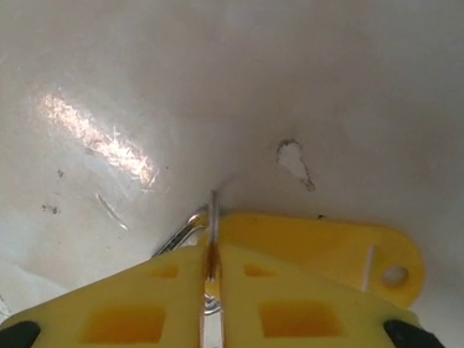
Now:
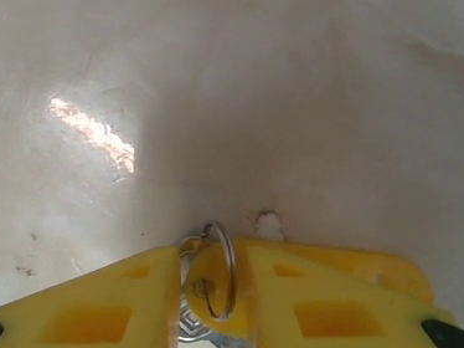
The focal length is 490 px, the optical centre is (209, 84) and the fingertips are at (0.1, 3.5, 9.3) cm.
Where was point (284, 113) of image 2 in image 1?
[304, 44]
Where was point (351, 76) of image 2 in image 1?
[367, 6]
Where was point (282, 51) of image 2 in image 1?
out of view
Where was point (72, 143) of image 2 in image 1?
[99, 80]
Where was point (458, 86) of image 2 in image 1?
out of view
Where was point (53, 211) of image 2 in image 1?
[79, 148]
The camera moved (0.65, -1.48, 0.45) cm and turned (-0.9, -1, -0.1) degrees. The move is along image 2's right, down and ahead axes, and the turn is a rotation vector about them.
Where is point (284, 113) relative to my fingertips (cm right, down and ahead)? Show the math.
Same point in image 1: (304, 44)
Lens distortion: small
Corrected for the turn = (304, 44) rotated by (0.9, 1, 0.1) degrees = (313, 36)
Disparity in y = 36 − 113 = -77 px
Pixels from centre = 36 − 84 = -48 px
Depth = (focal length × move down − pixels from centre × move ahead) ÷ disparity = (490 × (-1.48) − (-48) × 0.45) ÷ (-77) = (-725.2 − (-21.6)) ÷ (-77) = -703.6 ÷ (-77) = 9.1 cm
Right of the camera = (x − centre x) × depth ÷ focal length = (284 − 209) × 9.1 ÷ 490 = 1.4 cm
Down from the camera = (y − centre y) × depth ÷ focal length = (113 − 84) × 9.1 ÷ 490 = 0.5 cm
From the fingertips = (right, down, depth) − fingertips = (1.4, 0.5, 9.1) − (0.1, 3.5, 9.3) = (1.3, -3.0, -0.2) cm
Between the fingers? no
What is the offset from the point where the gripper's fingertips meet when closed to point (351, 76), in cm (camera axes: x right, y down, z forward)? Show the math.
Same point in image 1: (367, 6)
Lens distortion: small
Corrected for the turn = (367, 6) rotated by (0.9, 1, 0.1) degrees = (377, -2)
Disparity in y = -2 − 76 = -78 px
Pixels from centre = -2 − 84 = -86 px
Depth = (focal length × move down − pixels from centre × move ahead) ÷ disparity = (490 × (-1.48) − (-86) × 0.45) ÷ (-78) = (-725.2 − (-38.7)) ÷ (-78) = -686.5 ÷ (-78) = 8.8 cm
Right of the camera = (x − centre x) × depth ÷ focal length = (351 − 209) × 8.8 ÷ 490 = 2.6 cm
Down from the camera = (y − centre y) × depth ÷ focal length = (76 − 84) × 8.8 ÷ 490 = -0.1 cm
From the fingertips = (right, down, depth) − fingertips = (2.6, -0.1, 8.8) − (0.1, 3.5, 9.3) = (2.5, -3.6, -0.5) cm
Between the fingers? no
